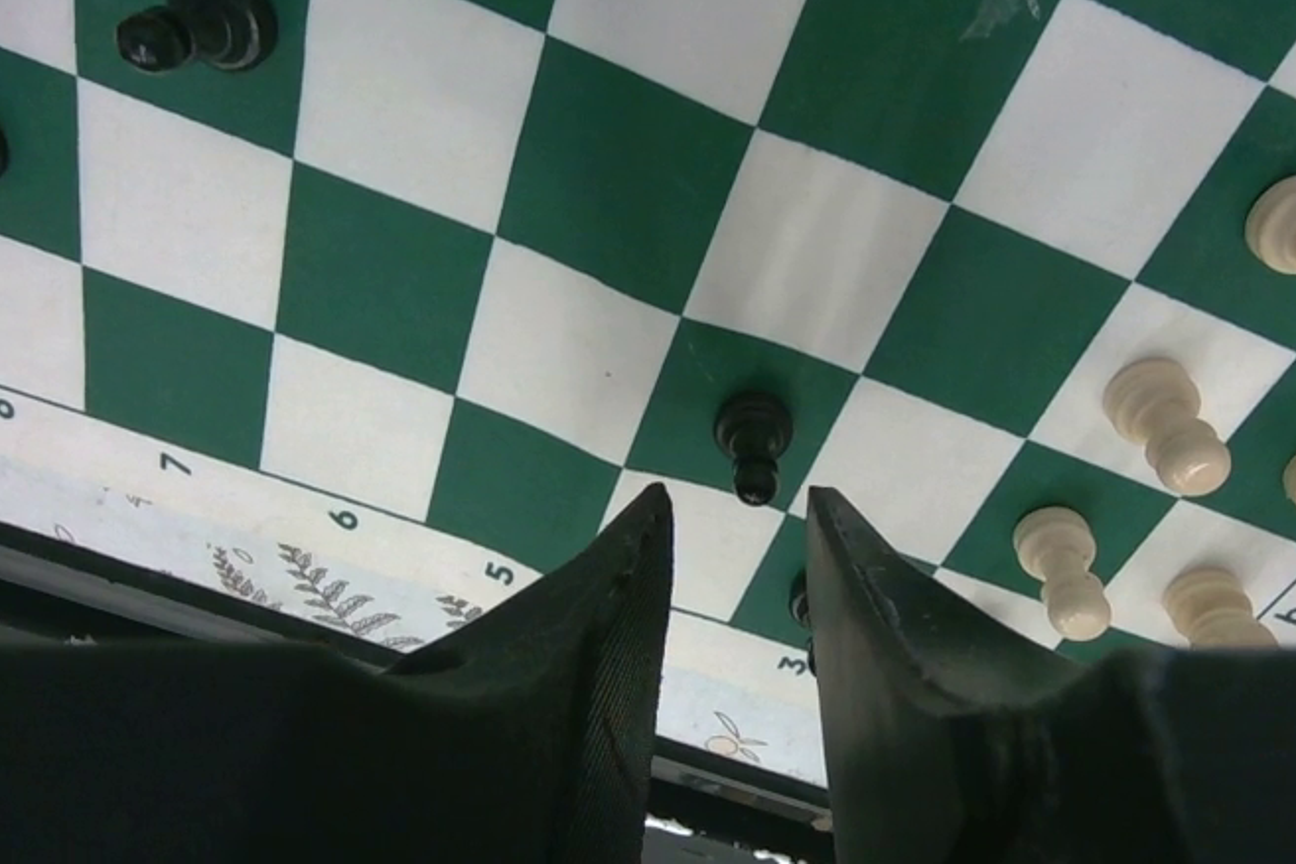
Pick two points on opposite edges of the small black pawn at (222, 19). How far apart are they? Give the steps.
True span ~ 2.1 cm
Opposite edges: (127, 19), (275, 19)
Apparent span = 275 - 127 = 148 px
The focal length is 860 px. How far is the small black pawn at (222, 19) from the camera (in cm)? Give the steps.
Distance from the camera = focal length * true span / apparent span = 860 * 2.1 / 148 = 12.2 cm
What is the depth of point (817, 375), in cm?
16.7
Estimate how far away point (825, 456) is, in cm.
17.7
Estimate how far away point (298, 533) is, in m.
0.20
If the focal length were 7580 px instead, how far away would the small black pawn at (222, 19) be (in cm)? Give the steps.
Distance from the camera = focal length * true span / apparent span = 7580 * 2.1 / 148 = 107.6 cm
